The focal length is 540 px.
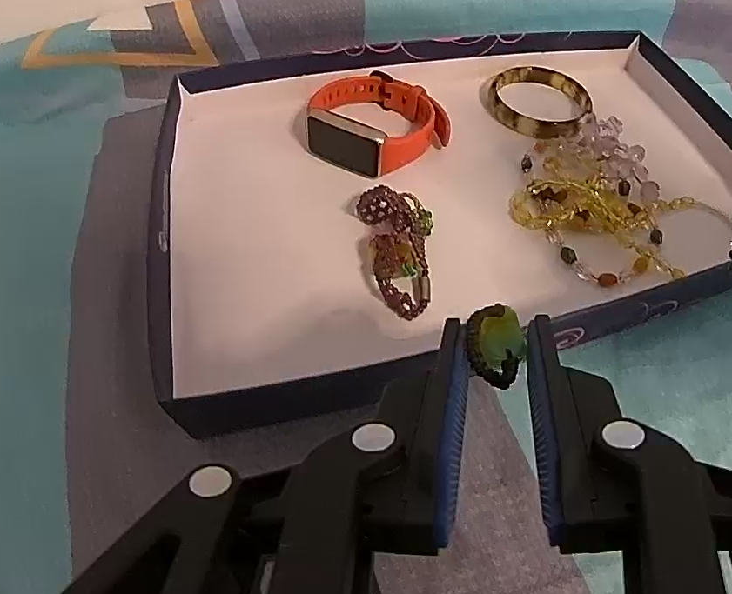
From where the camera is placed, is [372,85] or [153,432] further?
[372,85]

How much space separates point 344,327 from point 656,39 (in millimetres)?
352

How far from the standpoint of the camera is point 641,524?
61 millimetres

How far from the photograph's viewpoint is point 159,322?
180mm

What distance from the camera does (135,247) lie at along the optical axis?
0.233 m

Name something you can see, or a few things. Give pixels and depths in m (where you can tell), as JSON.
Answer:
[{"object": "watch", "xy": [372, 124]}, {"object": "box", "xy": [167, 247], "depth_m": 0.205}]

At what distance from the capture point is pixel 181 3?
0.288 m

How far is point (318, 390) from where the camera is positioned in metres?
0.170

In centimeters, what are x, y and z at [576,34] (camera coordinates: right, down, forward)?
(12.7, -16.2, 28.3)

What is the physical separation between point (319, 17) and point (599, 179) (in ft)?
0.657

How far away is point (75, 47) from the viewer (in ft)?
0.935

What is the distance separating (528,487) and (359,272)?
0.352ft

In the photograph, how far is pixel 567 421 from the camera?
0.277 feet

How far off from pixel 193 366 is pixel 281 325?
3.9cm

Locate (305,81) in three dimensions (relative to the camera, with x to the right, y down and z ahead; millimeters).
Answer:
(-37, -116, 276)

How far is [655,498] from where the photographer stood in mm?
63

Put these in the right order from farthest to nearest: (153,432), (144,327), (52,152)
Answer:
(52,152), (144,327), (153,432)

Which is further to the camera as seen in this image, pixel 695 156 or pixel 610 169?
pixel 695 156
